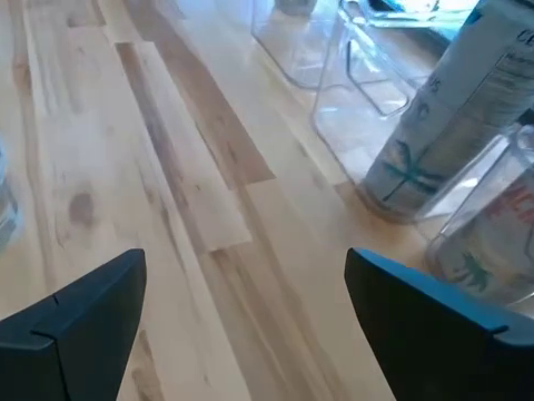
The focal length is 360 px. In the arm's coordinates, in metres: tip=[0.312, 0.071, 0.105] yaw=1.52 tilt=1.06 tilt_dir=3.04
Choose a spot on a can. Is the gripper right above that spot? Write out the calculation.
Can: at (503, 60)
Going straight down, the gripper lands at: (214, 370)
Gap right in the picture ≈ 0.131 m
Gap up in the picture ≈ 0.115 m
Picture right, in the arm's axes = (cos(yaw), sin(yaw)) = (cos(1.52), sin(1.52)) = (0.051, 0.999)
Picture up, in the arm's axes = (-sin(yaw), cos(yaw)) = (-0.999, 0.051)
Move = gap right × picture right + gap up × picture up = 0.131 × (0.051, 0.999) + 0.115 × (-0.999, 0.051) = (-0.108, 0.137) m
Goal = tip + move = (0.312, 0.071) + (-0.108, 0.137) = (0.204, 0.208) m
Length of the move = √((-0.108)² + 0.137²) = 0.174 m
Lined up (within 0.02 m)? 0.174 ≥ 0.02, so no
